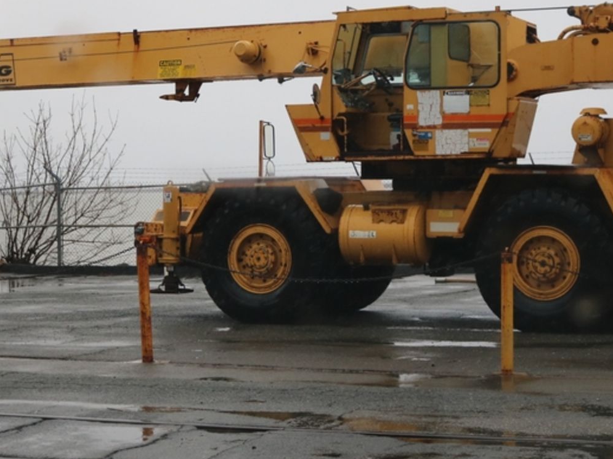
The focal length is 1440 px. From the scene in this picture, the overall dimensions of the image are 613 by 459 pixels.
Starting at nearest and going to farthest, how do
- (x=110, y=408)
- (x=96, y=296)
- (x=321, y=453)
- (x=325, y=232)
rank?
(x=321, y=453), (x=110, y=408), (x=325, y=232), (x=96, y=296)

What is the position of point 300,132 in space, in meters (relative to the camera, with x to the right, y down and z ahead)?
(-0.06, -1.03, 15.23)

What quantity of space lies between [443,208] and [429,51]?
1.63 m

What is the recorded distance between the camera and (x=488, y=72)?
563 inches

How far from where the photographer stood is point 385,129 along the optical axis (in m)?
15.1

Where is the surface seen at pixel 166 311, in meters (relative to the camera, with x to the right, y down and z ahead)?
(-1.72, 1.00, 17.62)

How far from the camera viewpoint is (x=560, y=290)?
45.7 ft

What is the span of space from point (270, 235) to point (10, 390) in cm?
536

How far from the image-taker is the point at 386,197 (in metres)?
15.1

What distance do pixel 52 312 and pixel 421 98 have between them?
5.64 meters

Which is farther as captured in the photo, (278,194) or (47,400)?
(278,194)

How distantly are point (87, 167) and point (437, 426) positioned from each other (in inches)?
802

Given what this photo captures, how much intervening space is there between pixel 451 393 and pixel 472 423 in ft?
3.98

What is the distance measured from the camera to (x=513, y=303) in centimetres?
1264

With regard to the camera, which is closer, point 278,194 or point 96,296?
point 278,194

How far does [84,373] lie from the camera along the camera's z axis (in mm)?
11432

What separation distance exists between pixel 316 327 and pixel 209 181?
2.51m

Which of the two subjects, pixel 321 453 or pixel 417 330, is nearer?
pixel 321 453

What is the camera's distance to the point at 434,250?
14902 millimetres

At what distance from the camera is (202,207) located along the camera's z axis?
1595 cm

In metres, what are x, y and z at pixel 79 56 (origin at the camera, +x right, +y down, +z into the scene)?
(-2.65, -2.03, 16.84)

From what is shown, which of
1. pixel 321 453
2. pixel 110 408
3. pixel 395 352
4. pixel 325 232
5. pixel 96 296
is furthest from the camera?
pixel 96 296

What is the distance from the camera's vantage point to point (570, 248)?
45.4 ft
